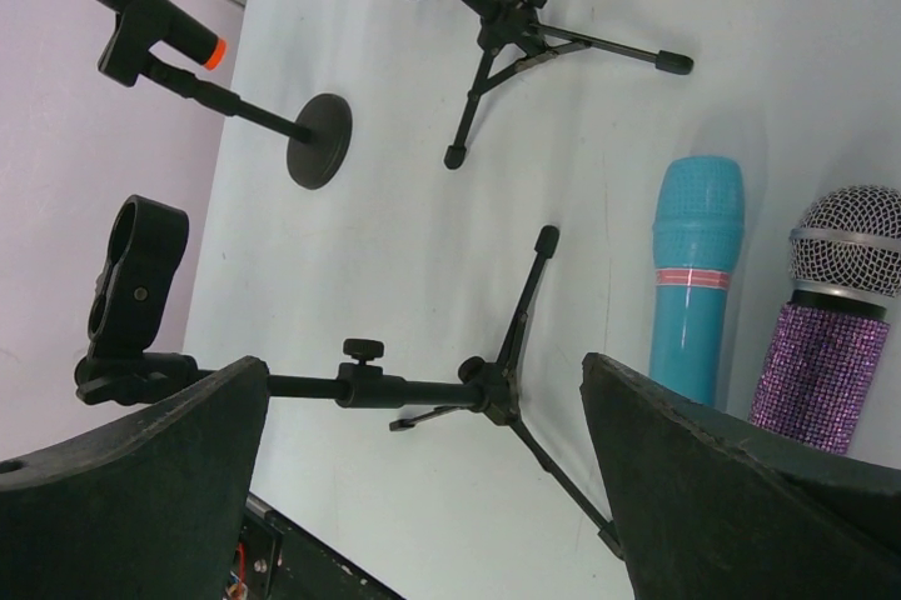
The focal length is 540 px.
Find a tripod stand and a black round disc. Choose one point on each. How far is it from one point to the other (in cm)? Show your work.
Tripod stand: at (512, 28), depth ~ 36.0 cm
Black round disc: at (317, 156), depth ~ 60.5 cm
Gap in the image plane ~ 18.1 cm
Depth gap = 60.5 - 36.0 = 24.5 cm
Distance = sqrt(gap in the image plane**2 + depth gap**2) = sqrt(18.1**2 + 24.5**2) = 30.5 cm
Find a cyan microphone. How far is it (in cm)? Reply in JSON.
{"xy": [700, 218], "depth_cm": 27.9}
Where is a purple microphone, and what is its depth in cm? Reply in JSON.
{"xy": [861, 234], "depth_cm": 22.5}
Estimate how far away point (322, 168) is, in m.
0.597
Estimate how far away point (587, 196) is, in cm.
37.2
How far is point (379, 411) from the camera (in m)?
0.490
